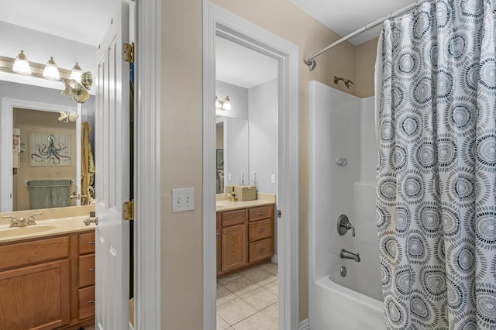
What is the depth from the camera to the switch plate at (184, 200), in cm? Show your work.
Opposite edges: (182, 188), (182, 211)
True size across the line of sight: about 12.1 cm
Apparent size = 211 - 188 = 23 px
Focal length: about 240 px
Depth = focal length * true size / apparent size = 240 * 12.1 / 23 = 126.3 cm
